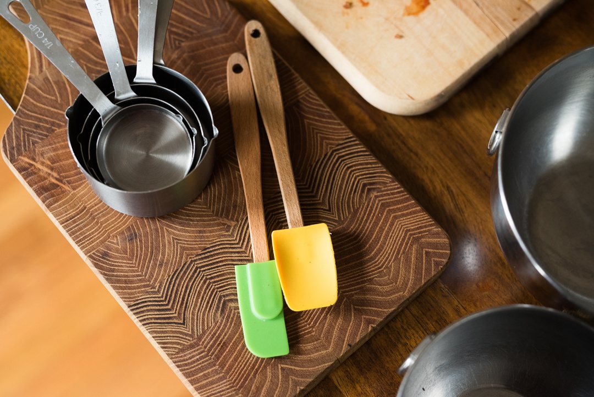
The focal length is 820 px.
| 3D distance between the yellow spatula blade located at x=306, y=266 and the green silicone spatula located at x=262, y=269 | 2.7 cm |
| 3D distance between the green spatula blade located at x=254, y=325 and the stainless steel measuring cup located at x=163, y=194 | 9.8 cm |
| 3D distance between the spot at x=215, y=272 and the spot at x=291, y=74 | 15.0 cm |
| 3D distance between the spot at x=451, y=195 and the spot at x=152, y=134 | 20.6 cm |
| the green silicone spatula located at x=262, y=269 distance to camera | 51.1 cm |
